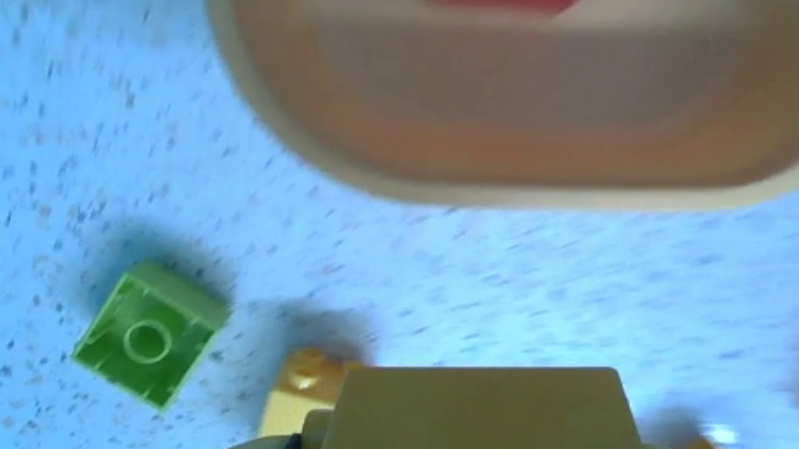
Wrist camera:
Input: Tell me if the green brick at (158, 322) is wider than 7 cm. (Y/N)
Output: N
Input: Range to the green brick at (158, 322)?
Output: 199 mm
